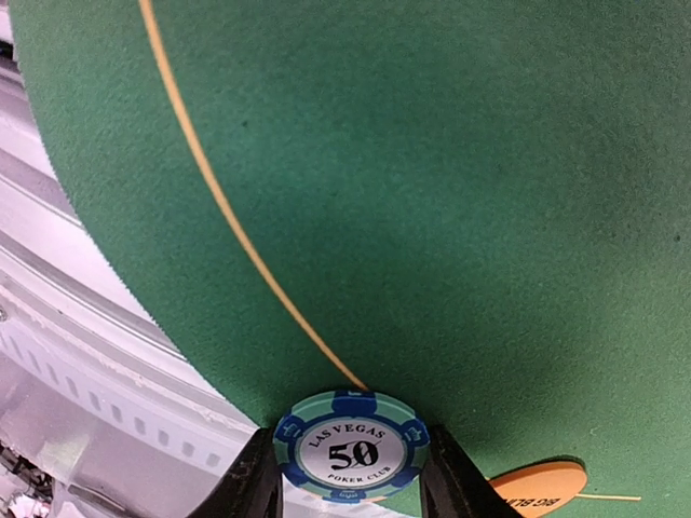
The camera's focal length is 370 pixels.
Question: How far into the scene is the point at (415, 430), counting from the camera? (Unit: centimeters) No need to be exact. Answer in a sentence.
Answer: In this image, the depth of the point at (415, 430) is roughly 8 centimeters.

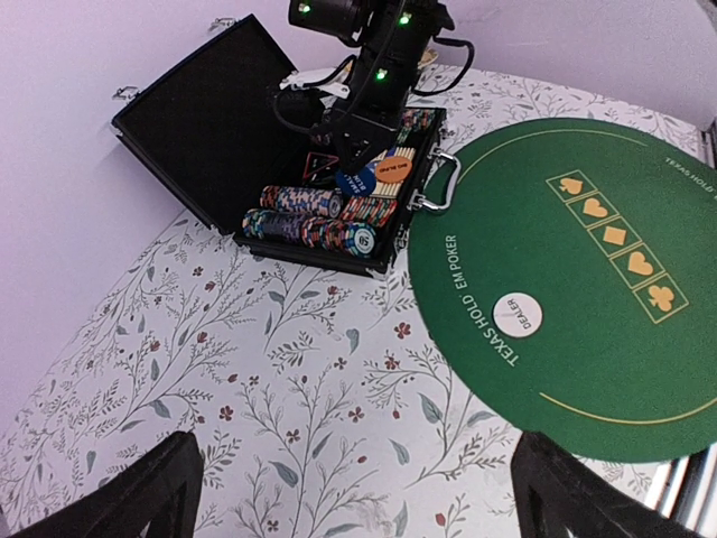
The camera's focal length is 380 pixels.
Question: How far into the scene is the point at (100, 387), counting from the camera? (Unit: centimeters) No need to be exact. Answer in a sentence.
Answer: In this image, the depth of the point at (100, 387) is roughly 41 centimeters.

